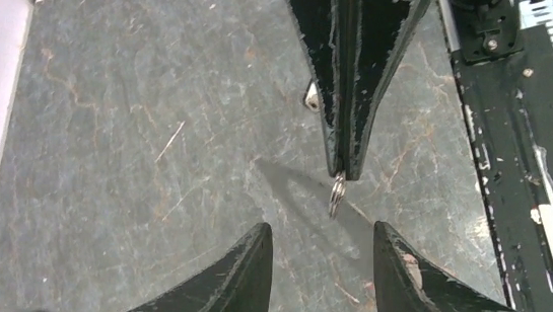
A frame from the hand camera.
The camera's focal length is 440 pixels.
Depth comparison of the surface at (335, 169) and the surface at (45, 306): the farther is the surface at (45, 306).
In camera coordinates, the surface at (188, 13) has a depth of 28.6 inches.
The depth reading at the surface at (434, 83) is 20.4 inches.
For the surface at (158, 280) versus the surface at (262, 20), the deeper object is the surface at (262, 20).
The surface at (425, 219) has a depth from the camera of 18.1 inches.
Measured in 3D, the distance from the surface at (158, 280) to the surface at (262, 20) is 15.3 inches.
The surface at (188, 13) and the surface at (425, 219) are 19.6 inches apart.
